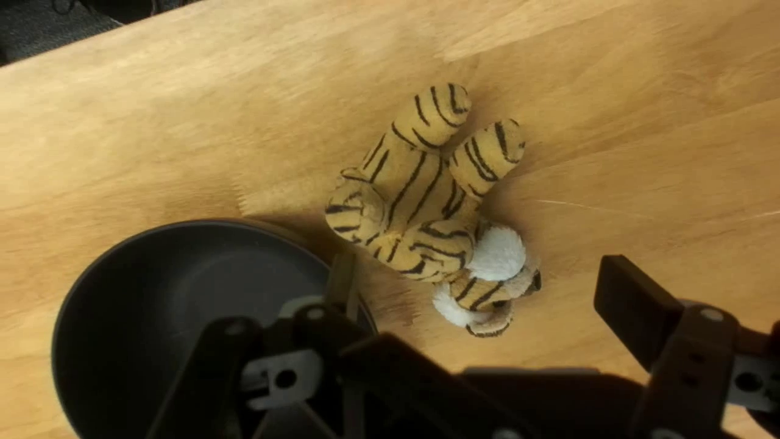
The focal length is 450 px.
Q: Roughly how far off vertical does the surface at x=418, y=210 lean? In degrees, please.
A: 56
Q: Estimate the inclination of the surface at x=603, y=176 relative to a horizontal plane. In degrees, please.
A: 0
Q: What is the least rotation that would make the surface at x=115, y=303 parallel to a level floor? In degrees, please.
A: 68
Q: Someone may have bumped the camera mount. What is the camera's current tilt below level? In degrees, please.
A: 76
